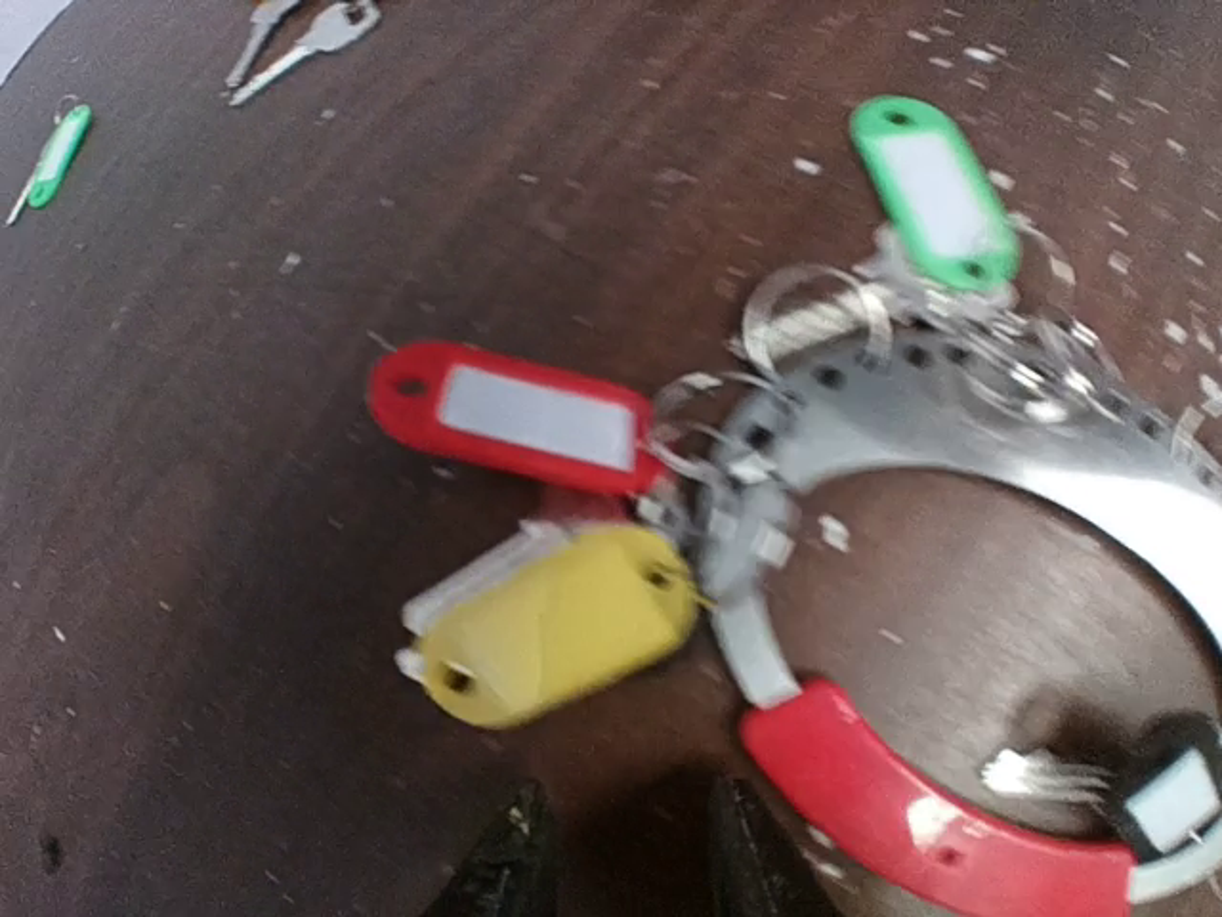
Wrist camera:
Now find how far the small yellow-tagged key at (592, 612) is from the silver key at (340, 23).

It comes to 186 millimeters.

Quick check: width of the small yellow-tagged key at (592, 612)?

I'd say 22 millimeters.

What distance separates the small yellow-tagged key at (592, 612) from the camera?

I'd say 96 millimeters.

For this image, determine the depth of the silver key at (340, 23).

That's 149 millimeters.

